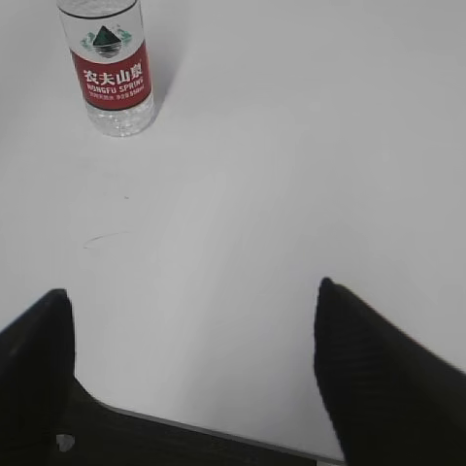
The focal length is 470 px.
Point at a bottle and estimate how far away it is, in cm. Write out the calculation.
Location: (111, 68)
Edges: (76, 70), (149, 59)
Apparent size = √((149 − 76)² + (70 − 59)²) = 74 px
Actual size ≈ 6.1 cm
Depth = focal length × actual size / apparent size = 470 × 6.1 / 74 = 38.7 cm
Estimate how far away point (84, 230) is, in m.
0.393
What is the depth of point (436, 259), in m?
0.371
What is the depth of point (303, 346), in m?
0.335
